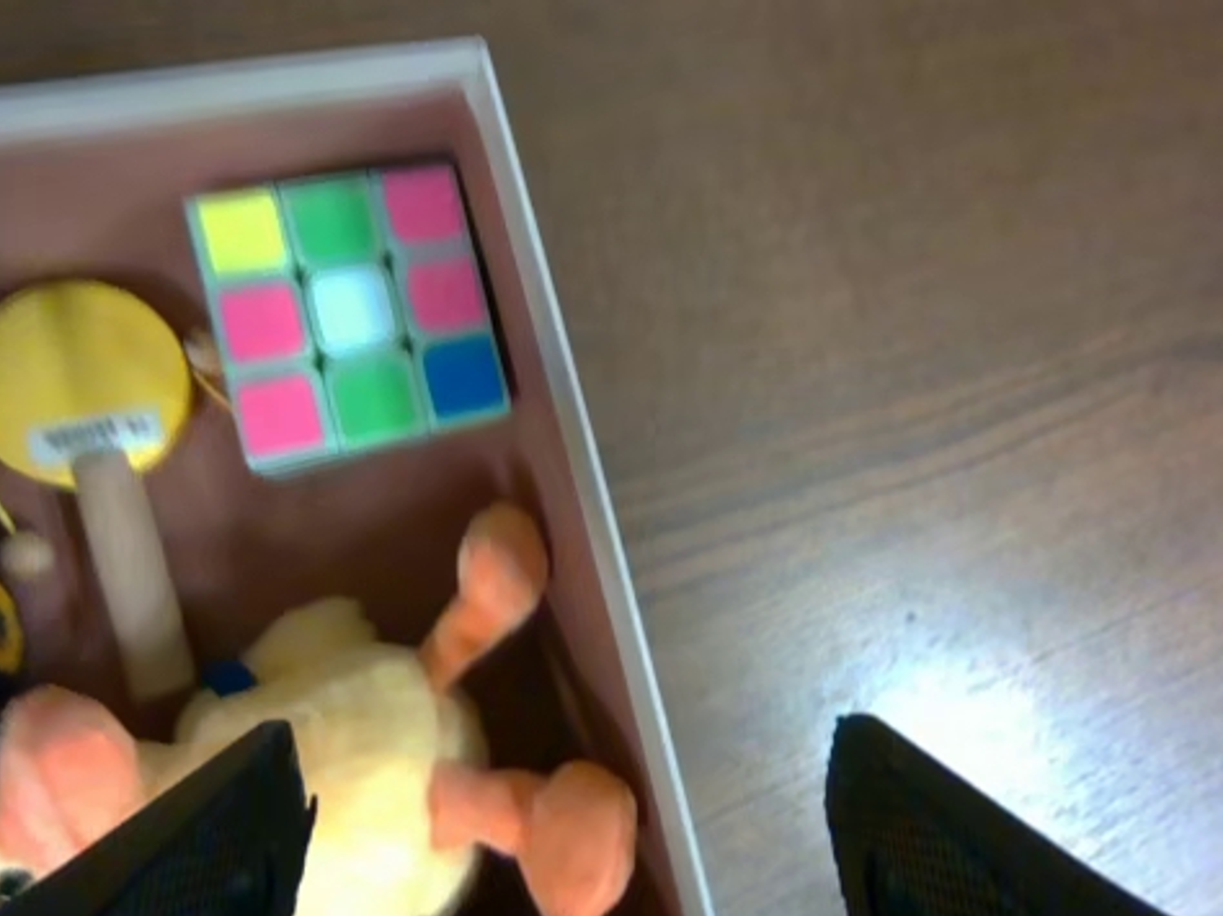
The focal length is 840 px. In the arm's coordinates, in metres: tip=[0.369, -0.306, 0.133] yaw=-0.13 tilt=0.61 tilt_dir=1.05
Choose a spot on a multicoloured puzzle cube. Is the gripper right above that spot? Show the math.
Multicoloured puzzle cube: at (341, 269)
Where the gripper would land: (459, 656)
Offset right in the picture ≈ -0.028 m
Offset up in the picture ≈ 0.082 m
Picture right, in the arm's axes = (cos(yaw), sin(yaw)) = (cos(-0.13), sin(-0.13)) = (0.992, -0.130)
Picture up, in the arm's axes = (-sin(yaw), cos(yaw)) = (0.130, 0.992)
Move = offset right × picture right + offset up × picture up = -0.028 × (0.992, -0.130) + 0.082 × (0.130, 0.992) = (-0.017, 0.085) m
Target = tip + move = (0.369, -0.306) + (-0.017, 0.085) = (0.352, -0.221) m
Distance to move = √((-0.017)² + 0.085²) = 0.087 m
Lined up (within 0.02 m)? 0.087 ≥ 0.02, so no
